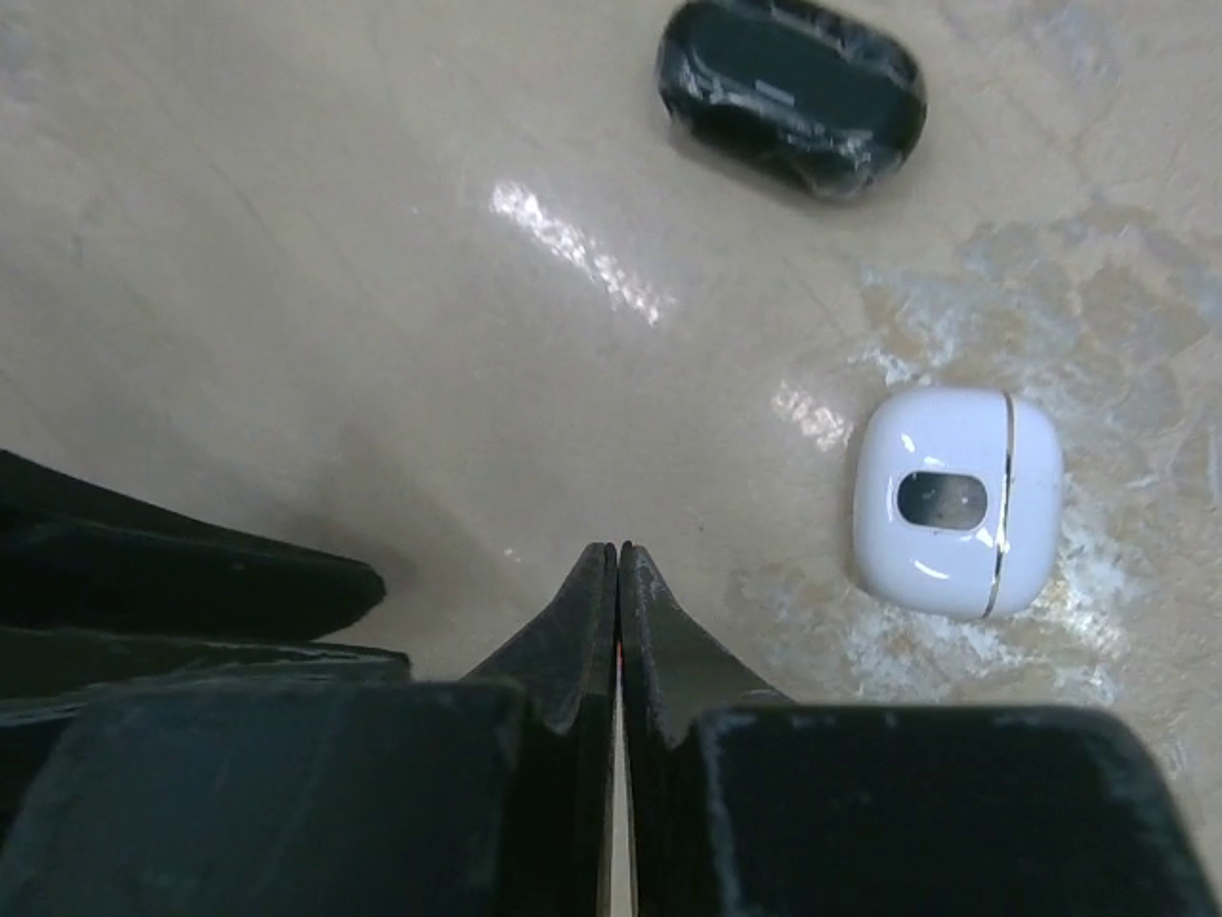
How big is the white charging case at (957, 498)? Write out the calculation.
Actual size: about 5.1 cm
Edges: (952, 616), (963, 390)
Size in pixels = sqrt((963 - 952)^2 + (616 - 390)^2) = 226 px
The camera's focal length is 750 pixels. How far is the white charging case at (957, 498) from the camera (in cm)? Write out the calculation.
Distance from the camera = focal length * actual size / size in pixels = 750 * 5.1 / 226 = 16.9 cm
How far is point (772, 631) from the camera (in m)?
0.194
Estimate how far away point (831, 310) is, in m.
0.193
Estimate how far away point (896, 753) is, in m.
0.032
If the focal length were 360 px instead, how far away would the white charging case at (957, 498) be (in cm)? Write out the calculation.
Distance from the camera = focal length * actual size / size in pixels = 360 * 5.1 / 226 = 8.1 cm
